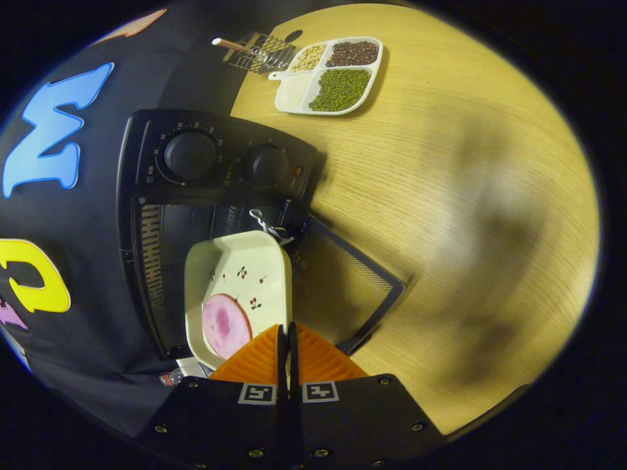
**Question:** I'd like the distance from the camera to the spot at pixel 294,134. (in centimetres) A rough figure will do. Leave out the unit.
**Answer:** 25

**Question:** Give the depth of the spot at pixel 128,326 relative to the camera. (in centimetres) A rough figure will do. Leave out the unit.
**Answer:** 46

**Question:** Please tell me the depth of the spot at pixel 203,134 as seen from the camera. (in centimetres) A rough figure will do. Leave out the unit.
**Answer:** 12

